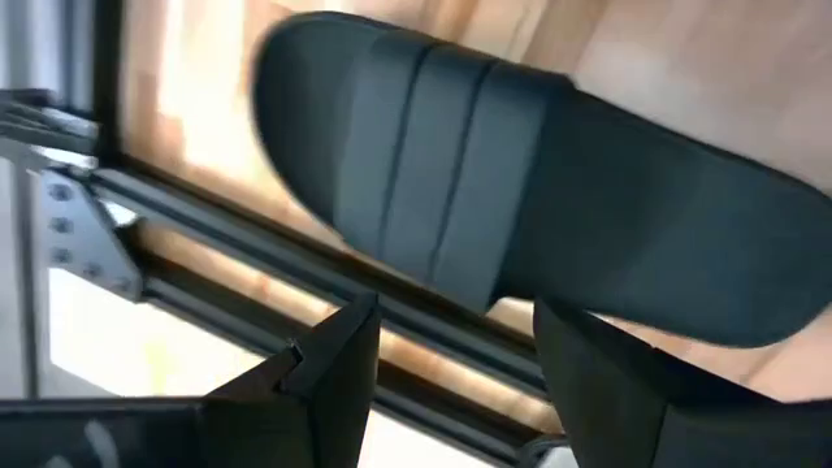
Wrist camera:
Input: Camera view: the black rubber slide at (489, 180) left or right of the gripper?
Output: right
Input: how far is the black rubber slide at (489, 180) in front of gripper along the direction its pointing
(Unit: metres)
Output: 0.055 metres
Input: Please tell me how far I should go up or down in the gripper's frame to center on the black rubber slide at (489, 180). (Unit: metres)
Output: up by 0.023 metres
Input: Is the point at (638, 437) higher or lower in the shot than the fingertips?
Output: lower
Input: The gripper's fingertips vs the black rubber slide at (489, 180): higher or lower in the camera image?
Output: lower
